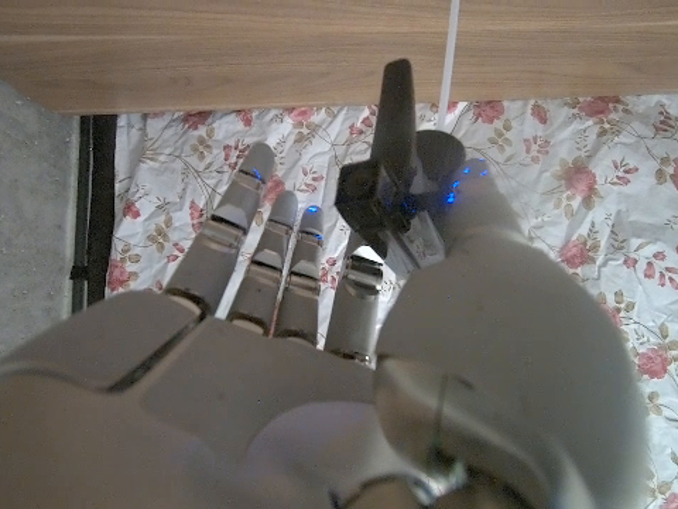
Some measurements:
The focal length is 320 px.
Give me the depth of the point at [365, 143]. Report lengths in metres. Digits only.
0.610
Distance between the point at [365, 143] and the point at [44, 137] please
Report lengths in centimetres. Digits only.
57.7
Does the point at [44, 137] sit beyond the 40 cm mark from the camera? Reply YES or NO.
YES
